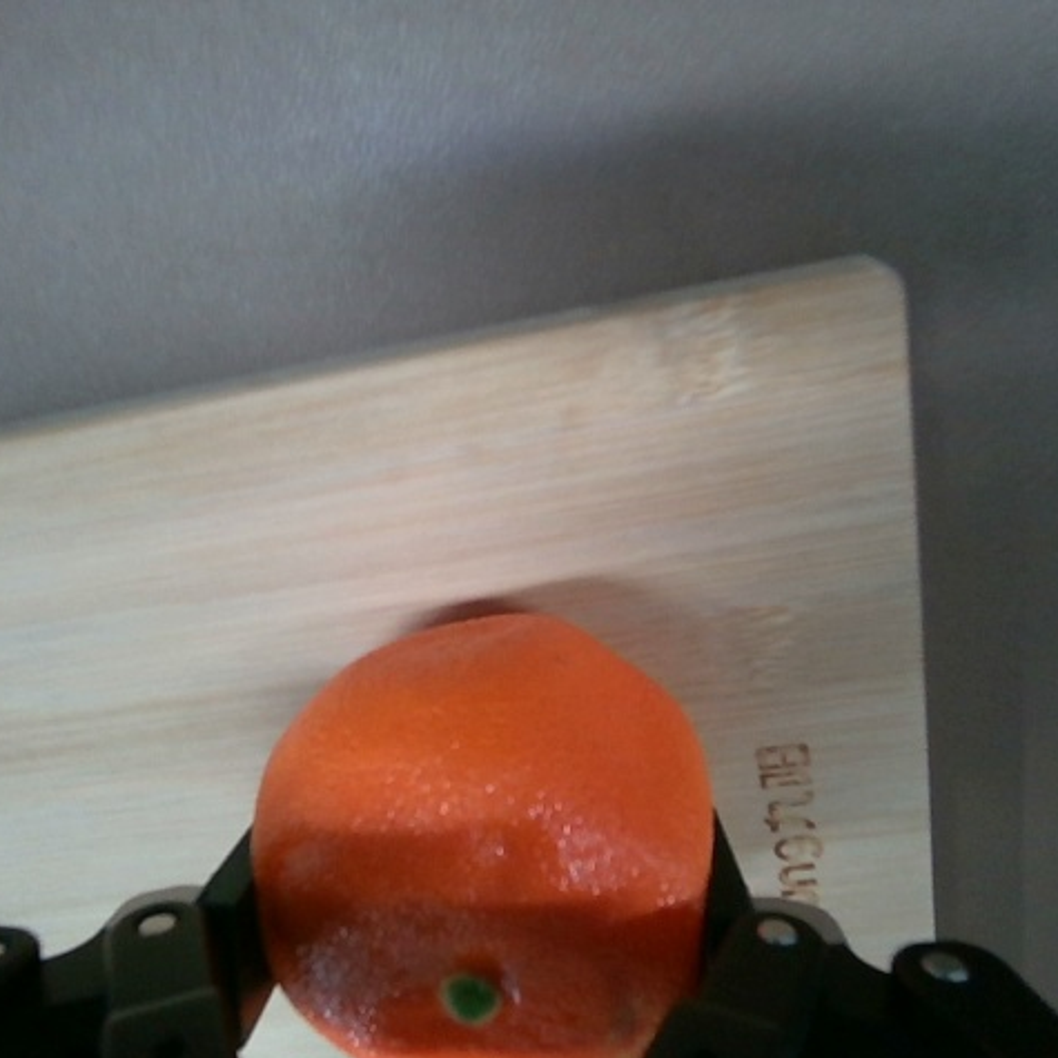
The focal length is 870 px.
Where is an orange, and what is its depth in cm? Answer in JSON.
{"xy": [482, 829], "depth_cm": 11.4}
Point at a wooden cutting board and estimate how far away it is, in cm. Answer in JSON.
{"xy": [85, 613], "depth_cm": 16.8}
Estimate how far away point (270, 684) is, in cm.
17.1
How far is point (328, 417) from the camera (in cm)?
14.9
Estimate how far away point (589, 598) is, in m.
0.16
